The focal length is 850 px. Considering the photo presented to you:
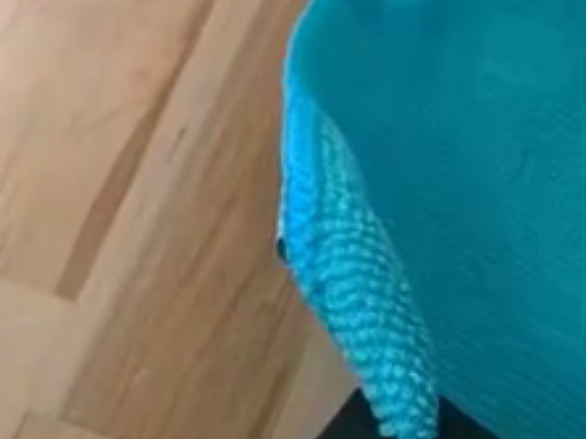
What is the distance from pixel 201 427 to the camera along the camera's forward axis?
15.0 centimetres

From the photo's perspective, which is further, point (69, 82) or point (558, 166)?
point (69, 82)

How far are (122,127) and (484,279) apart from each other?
0.259 ft

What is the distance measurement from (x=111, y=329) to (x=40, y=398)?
0.057ft

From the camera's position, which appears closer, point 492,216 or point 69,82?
point 492,216

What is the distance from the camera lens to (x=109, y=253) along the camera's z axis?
164 mm

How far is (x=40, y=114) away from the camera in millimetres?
177

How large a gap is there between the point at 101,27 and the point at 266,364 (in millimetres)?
82

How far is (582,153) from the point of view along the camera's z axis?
0.516ft

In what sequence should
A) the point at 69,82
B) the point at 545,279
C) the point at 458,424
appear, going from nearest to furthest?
the point at 458,424 → the point at 545,279 → the point at 69,82

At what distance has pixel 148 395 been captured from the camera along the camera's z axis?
15.3 centimetres

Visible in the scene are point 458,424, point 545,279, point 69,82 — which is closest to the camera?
point 458,424

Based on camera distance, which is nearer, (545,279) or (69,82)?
(545,279)

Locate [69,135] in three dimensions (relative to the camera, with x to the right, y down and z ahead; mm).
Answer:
(-45, -17, 175)

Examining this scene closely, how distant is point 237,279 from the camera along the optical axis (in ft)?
0.528

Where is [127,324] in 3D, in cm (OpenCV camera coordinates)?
(-3.0, 2.0, 15.8)

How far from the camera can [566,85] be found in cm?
16.1

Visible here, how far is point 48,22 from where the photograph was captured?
187mm

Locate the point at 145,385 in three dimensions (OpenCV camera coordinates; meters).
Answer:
(-0.026, 0.030, 0.153)

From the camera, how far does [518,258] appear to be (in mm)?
150

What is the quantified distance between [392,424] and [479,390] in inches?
2.15

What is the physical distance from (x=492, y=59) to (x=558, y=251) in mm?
39
